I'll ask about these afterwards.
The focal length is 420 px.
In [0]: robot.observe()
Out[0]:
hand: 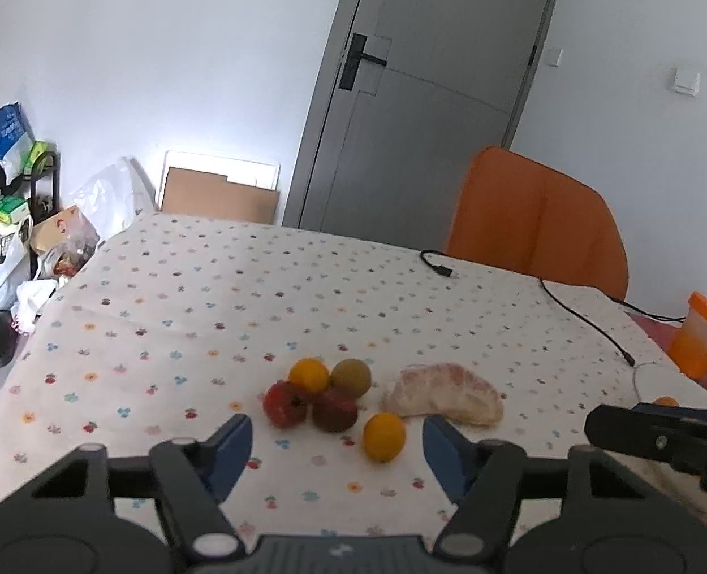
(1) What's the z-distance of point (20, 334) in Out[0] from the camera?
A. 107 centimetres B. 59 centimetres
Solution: A
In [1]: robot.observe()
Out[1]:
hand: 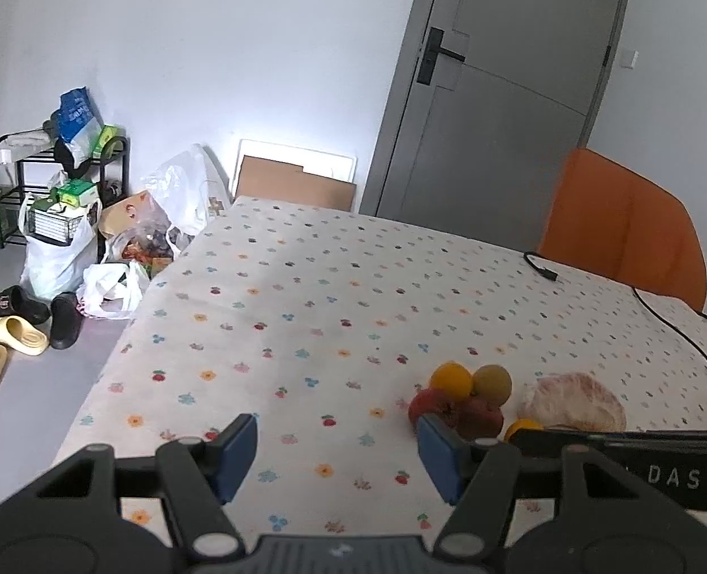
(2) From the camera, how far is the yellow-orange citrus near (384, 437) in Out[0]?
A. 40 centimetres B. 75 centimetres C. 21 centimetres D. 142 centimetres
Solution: C
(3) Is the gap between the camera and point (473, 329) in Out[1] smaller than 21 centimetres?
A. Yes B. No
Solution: B
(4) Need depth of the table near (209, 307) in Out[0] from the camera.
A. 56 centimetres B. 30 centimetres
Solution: B
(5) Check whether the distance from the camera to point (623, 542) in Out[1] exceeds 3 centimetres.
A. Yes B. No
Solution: A
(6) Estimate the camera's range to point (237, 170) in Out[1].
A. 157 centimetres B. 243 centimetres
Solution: A
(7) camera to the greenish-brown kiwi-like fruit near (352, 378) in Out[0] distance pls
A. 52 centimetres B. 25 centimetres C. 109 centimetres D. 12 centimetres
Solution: B
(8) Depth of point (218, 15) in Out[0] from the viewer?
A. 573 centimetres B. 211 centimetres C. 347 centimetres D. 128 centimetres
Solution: D
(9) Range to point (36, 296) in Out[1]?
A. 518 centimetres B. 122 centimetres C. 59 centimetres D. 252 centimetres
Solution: B
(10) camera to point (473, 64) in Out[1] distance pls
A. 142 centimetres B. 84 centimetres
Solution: A
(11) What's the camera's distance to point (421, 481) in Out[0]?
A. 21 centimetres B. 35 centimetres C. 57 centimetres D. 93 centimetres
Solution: A
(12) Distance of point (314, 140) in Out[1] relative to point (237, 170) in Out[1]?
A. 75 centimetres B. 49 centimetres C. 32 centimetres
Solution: C
